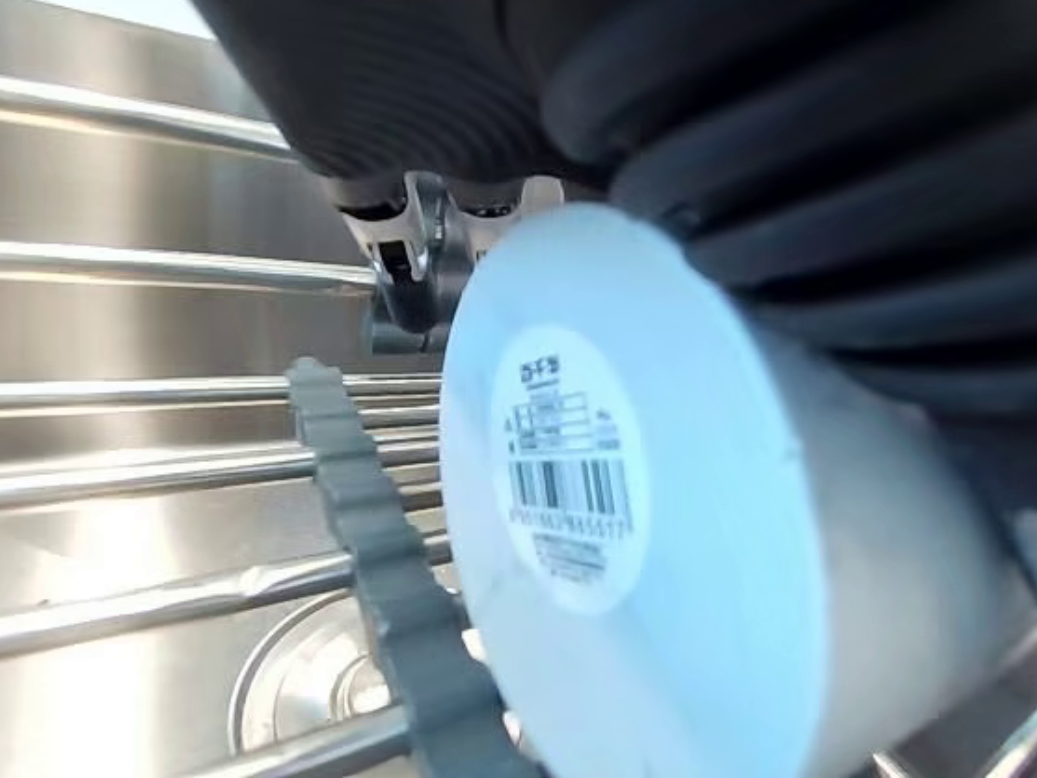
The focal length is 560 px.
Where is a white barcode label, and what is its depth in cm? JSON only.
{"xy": [566, 425], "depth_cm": 7.8}
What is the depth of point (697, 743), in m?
0.07
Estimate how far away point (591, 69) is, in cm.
5.7
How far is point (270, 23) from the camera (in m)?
0.07
